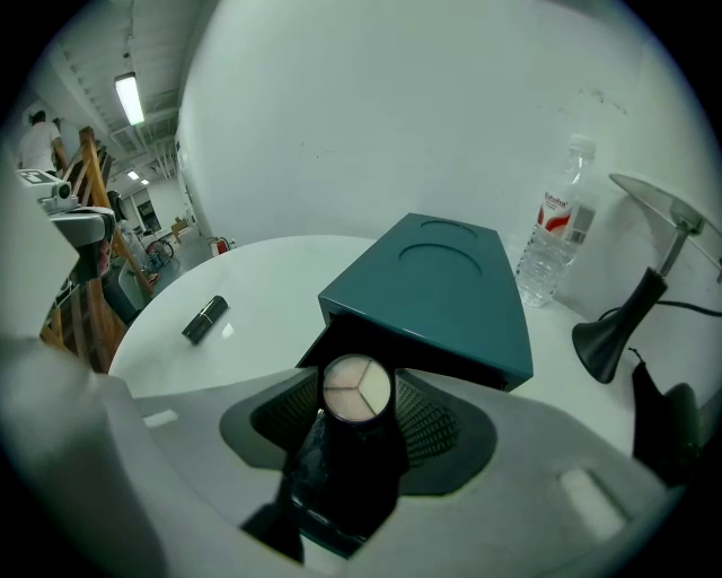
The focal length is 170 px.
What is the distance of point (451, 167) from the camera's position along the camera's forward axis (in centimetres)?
20.7

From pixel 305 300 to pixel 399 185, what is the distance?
0.252 m

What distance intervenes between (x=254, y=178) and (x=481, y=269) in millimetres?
800

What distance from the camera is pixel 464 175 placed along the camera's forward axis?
0.202m

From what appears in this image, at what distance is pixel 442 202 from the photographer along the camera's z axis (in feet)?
0.802

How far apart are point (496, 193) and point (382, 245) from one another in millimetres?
193

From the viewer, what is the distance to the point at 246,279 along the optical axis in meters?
0.273

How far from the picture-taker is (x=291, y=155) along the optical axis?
1.278 ft

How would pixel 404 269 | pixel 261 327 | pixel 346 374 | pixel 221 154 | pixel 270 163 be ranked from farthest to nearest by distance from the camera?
pixel 221 154, pixel 270 163, pixel 261 327, pixel 404 269, pixel 346 374

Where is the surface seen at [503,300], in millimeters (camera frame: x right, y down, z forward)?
(115, 13, 108)

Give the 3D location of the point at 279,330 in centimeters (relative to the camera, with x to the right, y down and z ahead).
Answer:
(-9.1, 5.4, 18.7)

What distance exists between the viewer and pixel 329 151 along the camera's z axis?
318mm

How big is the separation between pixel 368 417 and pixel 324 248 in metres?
0.297

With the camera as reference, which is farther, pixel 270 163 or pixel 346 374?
pixel 270 163

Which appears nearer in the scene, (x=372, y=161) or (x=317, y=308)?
(x=317, y=308)

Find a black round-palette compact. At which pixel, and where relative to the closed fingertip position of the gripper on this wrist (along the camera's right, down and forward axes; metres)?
(358,390), offset (0.008, 0.022, 0.002)

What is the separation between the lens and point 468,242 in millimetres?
184

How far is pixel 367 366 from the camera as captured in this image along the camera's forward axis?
0.387ft
